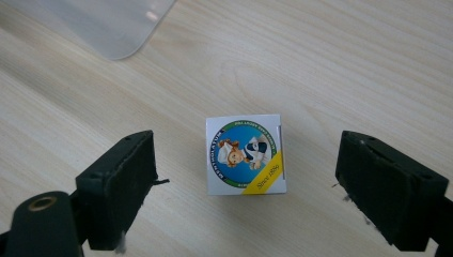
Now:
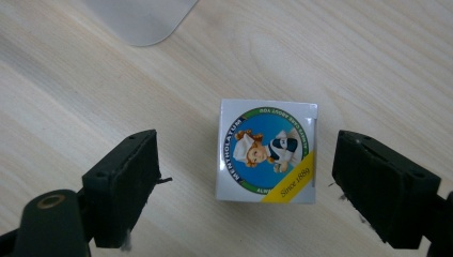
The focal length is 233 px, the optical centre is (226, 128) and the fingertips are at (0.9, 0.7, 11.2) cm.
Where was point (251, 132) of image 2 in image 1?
[230, 140]
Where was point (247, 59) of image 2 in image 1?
[234, 88]
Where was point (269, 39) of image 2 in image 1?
[251, 70]
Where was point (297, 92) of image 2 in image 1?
[279, 110]
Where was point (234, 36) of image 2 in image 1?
[222, 72]
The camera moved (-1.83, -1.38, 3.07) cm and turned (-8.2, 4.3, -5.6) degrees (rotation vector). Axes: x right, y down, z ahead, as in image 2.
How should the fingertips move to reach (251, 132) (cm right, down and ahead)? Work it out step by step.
Match in image 1: (230, 140)
Lens distortion: small
Without the rotation = (230, 140) rotated by (8.2, -4.3, 5.6) degrees = (213, 106)
Disparity in x = 213 - 251 = -38 px
Pixels from centre = 213 - 226 = -13 px
Depth = (focal length * move right - pixels from centre * move ahead) / disparity = (233 * (-1.83) - (-13) * 3.07) / (-38) = (-426.39 - (-39.91)) / (-38) = -386.48 / (-38) = 10.2 cm
Right of the camera = (x - centre x) * depth / focal length = (251 - 226) * 10.2 / 233 = 1.1 cm
Down from the camera = (y - centre y) * depth / focal length = (132 - 128) * 10.2 / 233 = 0.2 cm
From the fingertips = (right, down, depth) - fingertips = (1.1, 0.2, 10.2) - (0.9, 0.7, 11.2) = (0.2, -0.5, -1.0) cm
Between the fingers? yes
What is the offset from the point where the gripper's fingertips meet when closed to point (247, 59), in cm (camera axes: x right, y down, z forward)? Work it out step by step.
Match in image 1: (234, 88)
Lens distortion: small
Without the rotation = (234, 88) rotated by (8.2, -4.3, 5.6) degrees = (222, 53)
Disparity in x = 222 - 247 = -25 px
Pixels from centre = 222 - 226 = -4 px
Depth = (focal length * move right - pixels from centre * move ahead) / disparity = (233 * (-1.83) - (-4) * 3.07) / (-25) = (-426.39 - (-12.28)) / (-25) = -414.11 / (-25) = 16.6 cm
Right of the camera = (x - centre x) * depth / focal length = (247 - 226) * 16.6 / 233 = 1.5 cm
Down from the camera = (y - centre y) * depth / focal length = (59 - 128) * 16.6 / 233 = -4.9 cm
From the fingertips = (right, down, depth) - fingertips = (1.5, -4.9, 16.6) - (0.9, 0.7, 11.2) = (0.6, -5.6, 5.4) cm
Between the fingers? no
